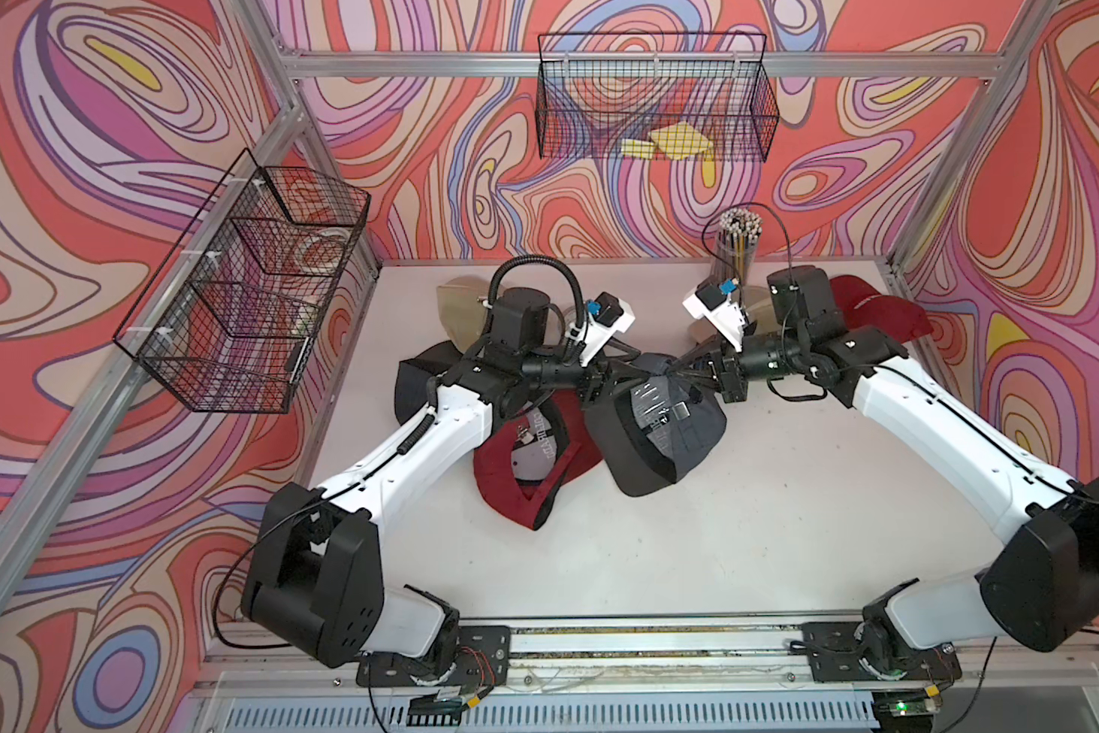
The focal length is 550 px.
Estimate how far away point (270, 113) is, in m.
0.912
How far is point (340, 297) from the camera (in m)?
1.146
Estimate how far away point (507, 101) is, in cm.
98.8
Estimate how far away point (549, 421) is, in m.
0.940
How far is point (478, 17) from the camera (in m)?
0.880
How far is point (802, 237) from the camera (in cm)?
124.5
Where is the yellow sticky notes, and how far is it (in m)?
(678, 140), 0.925 m
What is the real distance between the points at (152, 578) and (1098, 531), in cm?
97.0
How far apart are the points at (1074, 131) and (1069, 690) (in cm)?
77.5
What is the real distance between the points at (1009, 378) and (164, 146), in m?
1.295
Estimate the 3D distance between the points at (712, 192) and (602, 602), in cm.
78.9
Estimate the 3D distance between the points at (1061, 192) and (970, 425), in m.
0.546
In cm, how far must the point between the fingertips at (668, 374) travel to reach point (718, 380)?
7.0
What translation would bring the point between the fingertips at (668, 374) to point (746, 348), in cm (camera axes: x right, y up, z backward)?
8.9, 3.8, 6.0
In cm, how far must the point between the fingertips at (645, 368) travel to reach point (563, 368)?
12.9
